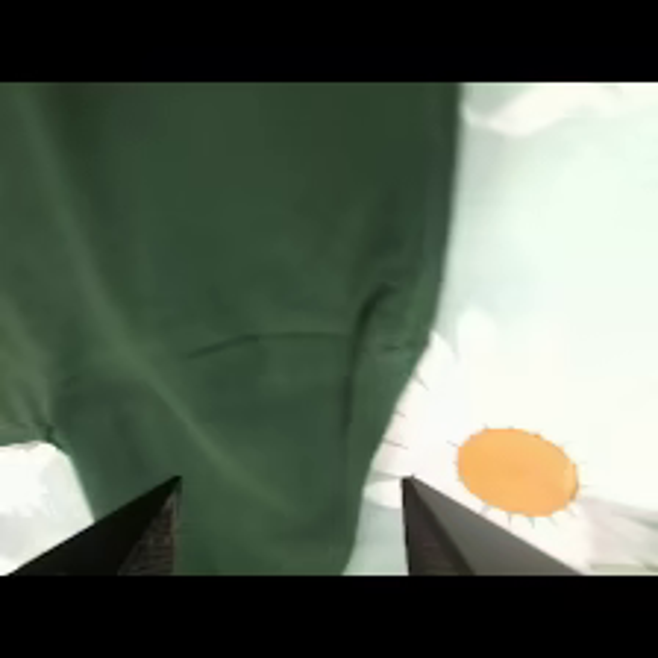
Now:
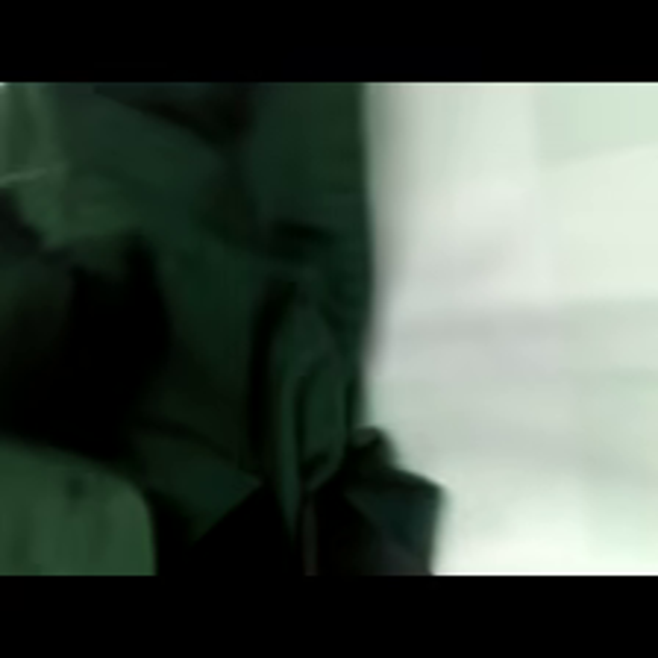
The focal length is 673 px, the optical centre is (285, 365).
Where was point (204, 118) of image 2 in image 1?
out of view
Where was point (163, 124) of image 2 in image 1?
out of view
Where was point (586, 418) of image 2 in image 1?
out of view
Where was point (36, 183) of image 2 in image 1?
out of view
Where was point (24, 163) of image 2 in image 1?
out of view
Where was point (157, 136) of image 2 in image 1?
out of view
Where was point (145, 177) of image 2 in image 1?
out of view
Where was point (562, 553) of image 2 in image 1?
out of view
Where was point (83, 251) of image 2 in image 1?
out of view
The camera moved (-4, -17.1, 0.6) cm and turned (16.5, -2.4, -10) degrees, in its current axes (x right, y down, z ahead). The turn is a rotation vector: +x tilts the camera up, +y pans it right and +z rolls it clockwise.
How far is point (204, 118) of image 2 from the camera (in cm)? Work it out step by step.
In image 1: out of view, so can't triangulate
Estimated depth ~ 17.7 cm
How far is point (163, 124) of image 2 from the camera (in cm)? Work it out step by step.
In image 1: out of view, so can't triangulate
Estimated depth ~ 18.4 cm
